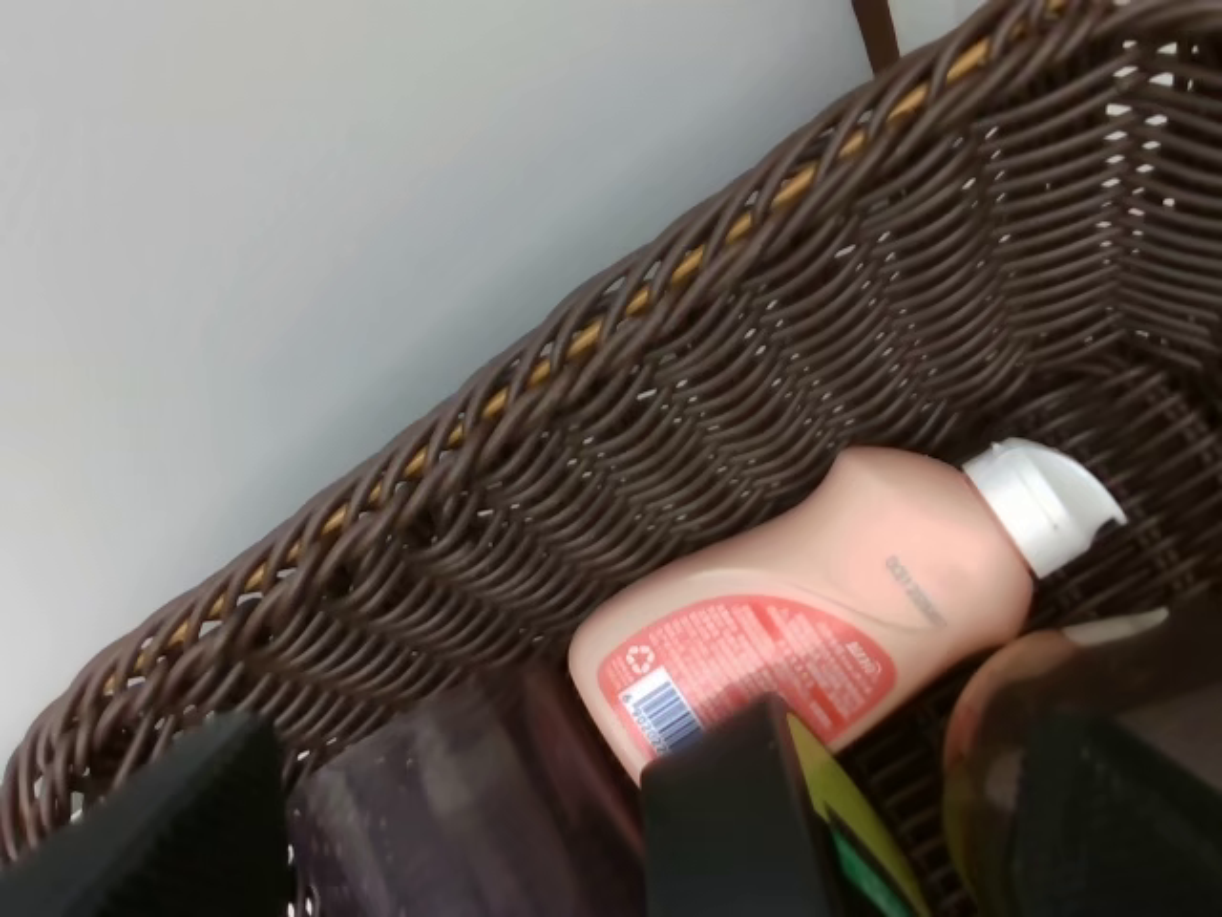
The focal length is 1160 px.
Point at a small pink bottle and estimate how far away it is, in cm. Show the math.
Location: (837, 606)
Edge pixels: (612, 745), (1069, 456)
Apparent span = √((1069 − 612)² + (745 − 456)²) = 541 px
Actual span ≈ 11.2 cm
Distance from the camera = focal length × actual span ÷ apparent span = 1160 × 11.2 ÷ 541 = 24.0 cm
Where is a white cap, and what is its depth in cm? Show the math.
Location: (1041, 495)
Edge pixels: (1008, 439), (1084, 551)
Apparent span = √((1084 − 1008)² + (551 − 439)²) = 135 px
Actual span ≈ 2.7 cm
Distance from the camera = focal length × actual span ÷ apparent span = 1160 × 2.7 ÷ 135 = 23.2 cm
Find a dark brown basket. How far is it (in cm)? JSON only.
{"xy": [974, 256], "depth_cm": 23.1}
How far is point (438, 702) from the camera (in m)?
0.246
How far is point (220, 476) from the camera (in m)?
0.308
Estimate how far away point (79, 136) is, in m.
0.259
